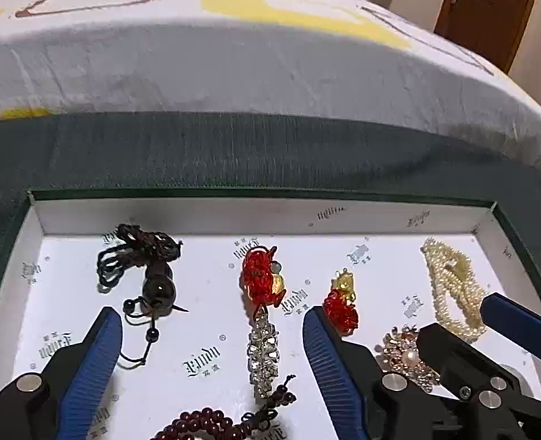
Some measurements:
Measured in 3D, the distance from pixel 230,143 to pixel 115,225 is 14.0 cm.
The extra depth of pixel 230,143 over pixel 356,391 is 21.4 cm.
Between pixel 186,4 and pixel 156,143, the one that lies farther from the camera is pixel 186,4.
